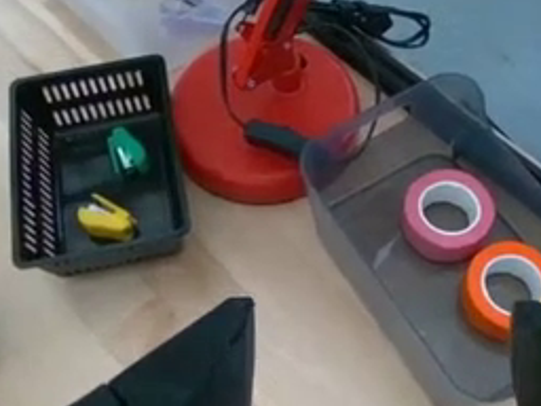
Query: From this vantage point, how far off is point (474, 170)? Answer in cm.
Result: 50.3cm
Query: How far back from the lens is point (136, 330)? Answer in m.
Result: 0.473m
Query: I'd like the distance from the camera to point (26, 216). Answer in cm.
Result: 47.1cm
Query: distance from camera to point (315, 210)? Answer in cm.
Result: 44.9cm
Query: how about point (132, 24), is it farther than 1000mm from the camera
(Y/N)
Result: N
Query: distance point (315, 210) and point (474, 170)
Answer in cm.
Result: 13.7cm
